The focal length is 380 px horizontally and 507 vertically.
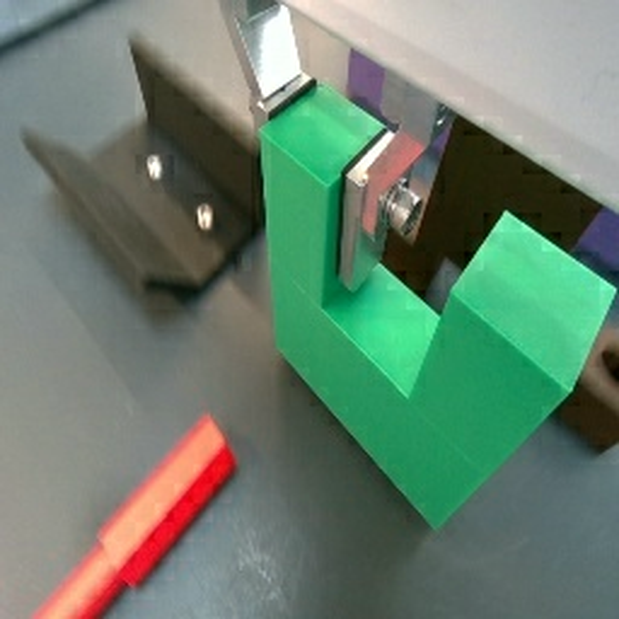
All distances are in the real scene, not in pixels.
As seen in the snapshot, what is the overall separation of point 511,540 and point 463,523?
0.072 feet

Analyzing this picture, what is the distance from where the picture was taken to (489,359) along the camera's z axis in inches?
3.90

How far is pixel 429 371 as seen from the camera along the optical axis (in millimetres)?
120

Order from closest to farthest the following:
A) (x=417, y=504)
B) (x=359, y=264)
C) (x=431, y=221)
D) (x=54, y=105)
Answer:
(x=359, y=264) → (x=417, y=504) → (x=431, y=221) → (x=54, y=105)

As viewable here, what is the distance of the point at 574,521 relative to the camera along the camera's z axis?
17.6cm

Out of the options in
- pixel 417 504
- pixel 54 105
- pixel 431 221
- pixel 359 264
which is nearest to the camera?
pixel 359 264

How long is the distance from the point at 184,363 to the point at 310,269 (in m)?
0.10

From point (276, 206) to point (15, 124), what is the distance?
261mm

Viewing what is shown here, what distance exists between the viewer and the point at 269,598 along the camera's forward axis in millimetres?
160

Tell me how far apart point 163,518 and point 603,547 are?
0.20m

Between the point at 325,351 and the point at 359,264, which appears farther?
the point at 325,351

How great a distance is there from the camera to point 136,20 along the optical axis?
1.138ft

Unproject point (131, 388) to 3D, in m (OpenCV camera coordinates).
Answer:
(-0.090, 0.031, 0.197)

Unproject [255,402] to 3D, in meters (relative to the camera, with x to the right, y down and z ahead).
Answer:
(-0.025, 0.036, 0.196)

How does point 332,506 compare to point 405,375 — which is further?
point 332,506

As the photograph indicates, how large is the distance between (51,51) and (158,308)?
23.7 cm

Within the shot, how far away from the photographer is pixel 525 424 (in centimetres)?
9.8

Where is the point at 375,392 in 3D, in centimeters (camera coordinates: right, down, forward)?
(2.9, 2.5, 15.2)

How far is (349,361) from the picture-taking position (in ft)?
0.51

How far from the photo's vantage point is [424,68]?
73mm

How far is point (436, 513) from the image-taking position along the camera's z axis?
157 millimetres

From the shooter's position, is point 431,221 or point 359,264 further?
point 431,221

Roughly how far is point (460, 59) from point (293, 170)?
2.52 inches
